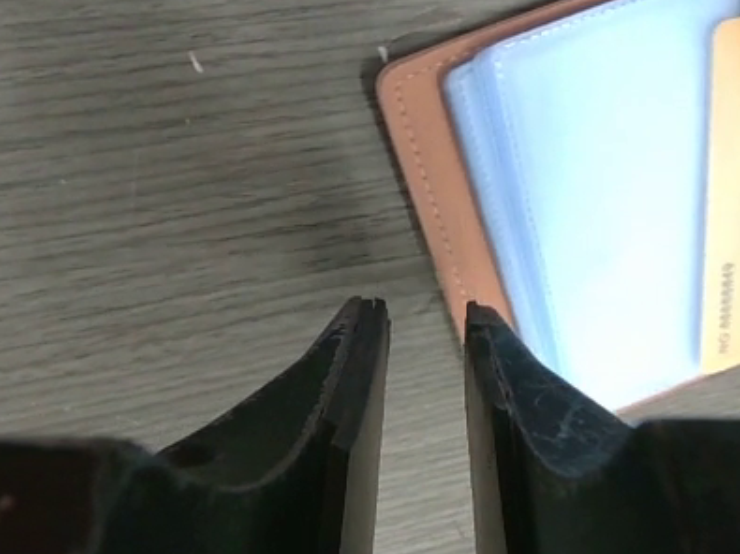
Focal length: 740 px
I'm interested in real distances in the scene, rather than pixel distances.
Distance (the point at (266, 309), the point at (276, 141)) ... 3.7 cm.
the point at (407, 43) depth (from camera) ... 13.9 cm.
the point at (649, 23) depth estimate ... 13.9 cm.
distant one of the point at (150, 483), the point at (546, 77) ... The point at (546, 77).
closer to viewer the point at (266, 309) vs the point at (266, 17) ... The point at (266, 17).
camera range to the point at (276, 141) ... 14.3 cm.
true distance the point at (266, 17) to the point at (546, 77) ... 5.4 cm.
